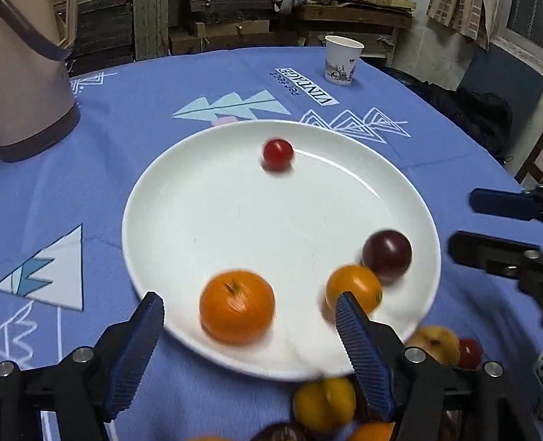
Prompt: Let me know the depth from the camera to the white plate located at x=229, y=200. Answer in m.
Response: It's 0.264 m away.

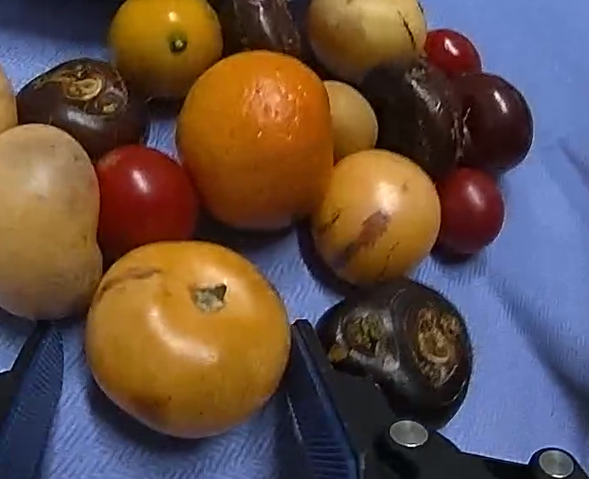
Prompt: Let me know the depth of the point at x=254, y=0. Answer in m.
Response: It's 0.151 m away.

